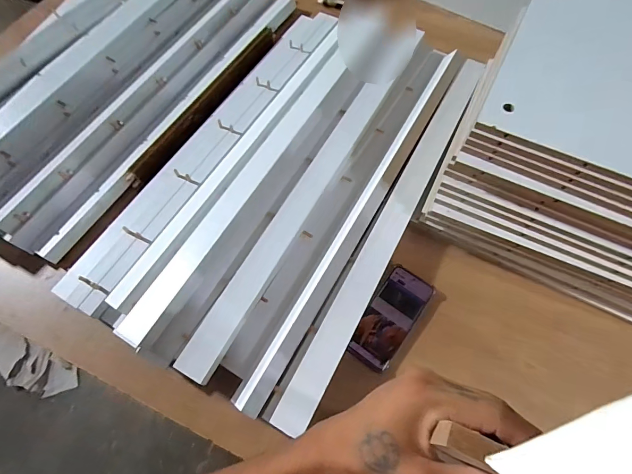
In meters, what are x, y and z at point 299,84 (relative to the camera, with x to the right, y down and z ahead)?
(-0.032, -0.297, 0.691)

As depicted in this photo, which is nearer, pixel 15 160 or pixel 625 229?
pixel 625 229

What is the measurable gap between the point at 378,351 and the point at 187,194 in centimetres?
41.5

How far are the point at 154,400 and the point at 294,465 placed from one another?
1.237 ft

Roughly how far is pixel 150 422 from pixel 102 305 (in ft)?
3.161

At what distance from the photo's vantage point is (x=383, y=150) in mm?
697

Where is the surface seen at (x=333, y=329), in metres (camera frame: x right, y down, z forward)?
(0.024, 0.134, 0.513)

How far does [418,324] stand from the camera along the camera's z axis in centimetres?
56.5

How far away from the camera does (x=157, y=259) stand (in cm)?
54.5

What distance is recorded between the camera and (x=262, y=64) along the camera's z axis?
76.2 cm

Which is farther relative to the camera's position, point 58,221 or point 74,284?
point 58,221

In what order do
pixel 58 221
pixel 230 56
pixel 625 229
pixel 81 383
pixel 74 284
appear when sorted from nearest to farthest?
pixel 625 229
pixel 74 284
pixel 58 221
pixel 230 56
pixel 81 383

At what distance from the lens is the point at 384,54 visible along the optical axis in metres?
0.716

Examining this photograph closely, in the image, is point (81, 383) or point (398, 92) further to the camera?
point (81, 383)

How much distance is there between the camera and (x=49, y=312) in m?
0.583

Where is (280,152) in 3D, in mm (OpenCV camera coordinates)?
(-60, -142, 595)

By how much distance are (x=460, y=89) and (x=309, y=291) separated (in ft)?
1.682

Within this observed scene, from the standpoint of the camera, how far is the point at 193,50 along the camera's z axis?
764 mm

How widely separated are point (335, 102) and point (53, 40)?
0.595 meters

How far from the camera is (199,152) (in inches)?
26.17

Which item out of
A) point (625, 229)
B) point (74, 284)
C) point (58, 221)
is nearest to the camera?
point (625, 229)

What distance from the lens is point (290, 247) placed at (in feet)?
1.836

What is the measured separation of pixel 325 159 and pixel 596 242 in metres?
0.414
